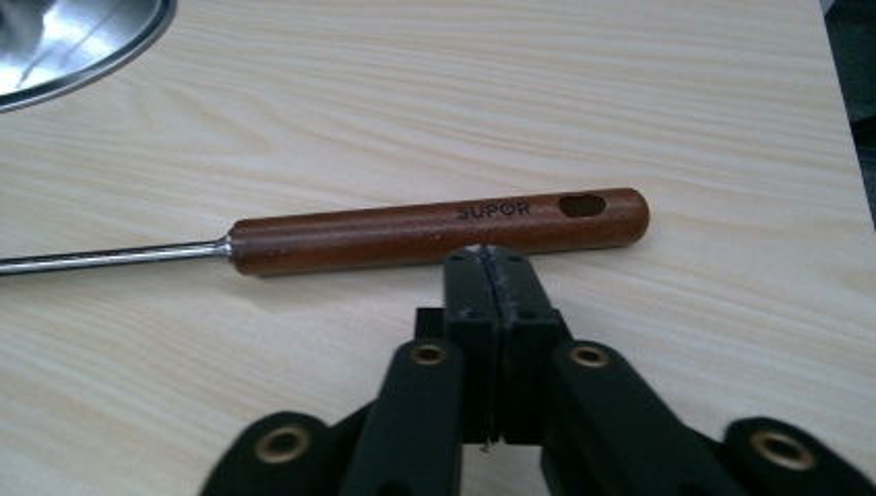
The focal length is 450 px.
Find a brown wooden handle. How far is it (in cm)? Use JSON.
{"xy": [585, 220], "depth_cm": 13.1}
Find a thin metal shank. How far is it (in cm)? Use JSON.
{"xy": [207, 249], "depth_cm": 13.6}
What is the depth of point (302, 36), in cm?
22.2
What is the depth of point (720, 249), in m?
0.142
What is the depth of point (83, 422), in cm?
11.9
